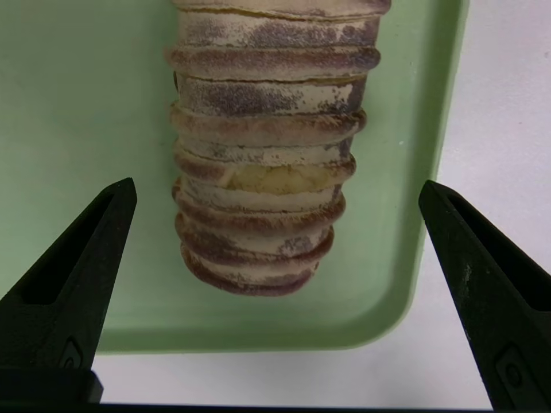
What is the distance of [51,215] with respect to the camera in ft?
0.550

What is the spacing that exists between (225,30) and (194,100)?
2.3 centimetres

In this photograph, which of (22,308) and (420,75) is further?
(420,75)

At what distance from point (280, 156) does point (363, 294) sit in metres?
0.111

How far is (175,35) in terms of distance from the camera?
137 mm

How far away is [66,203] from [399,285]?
0.550 feet

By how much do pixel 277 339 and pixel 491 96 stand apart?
15.3cm

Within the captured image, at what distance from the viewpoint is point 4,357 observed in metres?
0.058

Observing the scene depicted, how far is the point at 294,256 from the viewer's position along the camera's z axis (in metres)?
0.138

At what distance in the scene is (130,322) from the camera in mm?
199

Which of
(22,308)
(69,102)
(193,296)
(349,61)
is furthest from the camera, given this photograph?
(193,296)

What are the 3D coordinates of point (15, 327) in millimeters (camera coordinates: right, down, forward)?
(-47, 22, 63)

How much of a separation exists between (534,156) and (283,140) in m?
0.123

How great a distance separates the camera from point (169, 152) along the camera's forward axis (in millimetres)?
157

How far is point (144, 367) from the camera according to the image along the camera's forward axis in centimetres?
21.8

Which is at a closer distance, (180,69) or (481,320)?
(481,320)

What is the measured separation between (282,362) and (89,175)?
15.0 cm

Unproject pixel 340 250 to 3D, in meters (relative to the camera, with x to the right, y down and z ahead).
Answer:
(0.031, 0.022, 0.185)

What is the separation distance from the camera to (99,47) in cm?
13.7

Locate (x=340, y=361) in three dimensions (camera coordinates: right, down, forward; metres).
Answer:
(0.038, 0.091, 0.222)

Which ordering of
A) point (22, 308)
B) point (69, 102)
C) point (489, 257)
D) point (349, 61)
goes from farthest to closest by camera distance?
point (69, 102)
point (349, 61)
point (489, 257)
point (22, 308)

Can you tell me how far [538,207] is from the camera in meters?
0.182

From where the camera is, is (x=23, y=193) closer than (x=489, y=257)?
No
